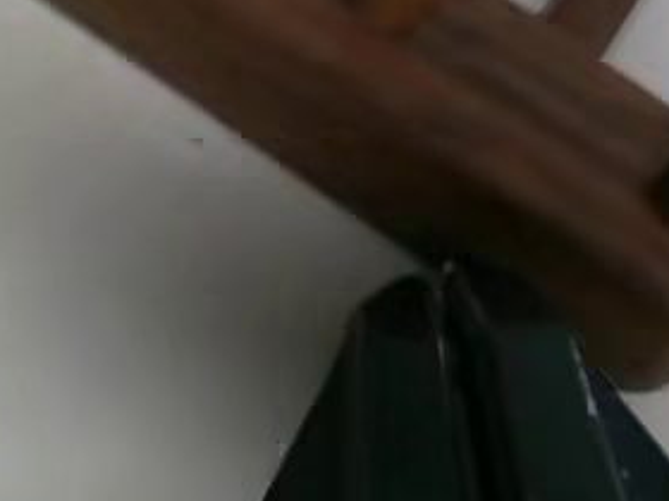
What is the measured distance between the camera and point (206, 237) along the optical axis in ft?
0.35

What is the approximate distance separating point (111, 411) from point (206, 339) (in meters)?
0.01

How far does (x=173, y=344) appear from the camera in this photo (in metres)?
0.10

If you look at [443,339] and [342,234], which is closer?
[443,339]

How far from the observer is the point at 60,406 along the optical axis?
95 millimetres

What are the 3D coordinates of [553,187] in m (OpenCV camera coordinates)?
(0.022, -0.006, 0.096)

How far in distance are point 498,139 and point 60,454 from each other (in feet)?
0.18

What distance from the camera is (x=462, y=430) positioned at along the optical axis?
0.07 meters

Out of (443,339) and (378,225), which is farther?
(378,225)

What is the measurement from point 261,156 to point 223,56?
0.01 m

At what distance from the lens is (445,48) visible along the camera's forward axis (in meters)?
0.10

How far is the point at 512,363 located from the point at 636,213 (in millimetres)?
34

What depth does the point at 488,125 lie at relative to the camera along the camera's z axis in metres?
0.10

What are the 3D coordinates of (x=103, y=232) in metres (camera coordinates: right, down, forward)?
(-0.025, -0.002, 0.104)

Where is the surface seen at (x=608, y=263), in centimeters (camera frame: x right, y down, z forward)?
(2.8, 0.1, 9.5)

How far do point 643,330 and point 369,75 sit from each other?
0.129 ft

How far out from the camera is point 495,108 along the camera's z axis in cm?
9.9

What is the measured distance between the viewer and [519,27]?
0.10m

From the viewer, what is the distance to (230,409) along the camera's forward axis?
0.10m

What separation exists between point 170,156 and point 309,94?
0.02 metres
